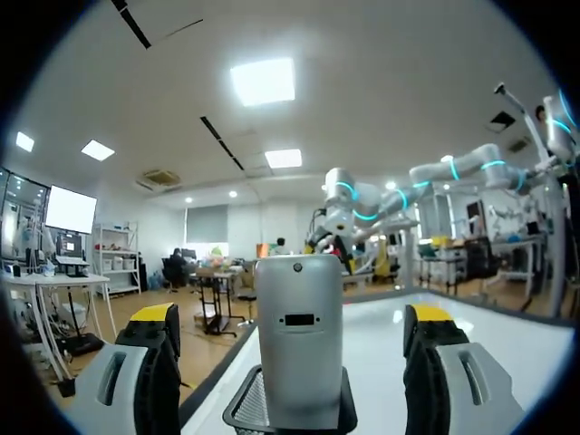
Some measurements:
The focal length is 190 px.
### Can you tell me whether the surface at column 261, row 110 or the surface at column 186, row 293 is closer to the camera?
the surface at column 261, row 110

### Quick one: depth of the grey inspection probe seen at column 297, row 335?
0.08 m

### Estimate the camera's range to the surface at column 195, row 346.
1.49 m

### Can you tell if the surface at column 227, row 195 is more than 2.4 m away from the camera? Write 1 for yes and 0 for no.
1

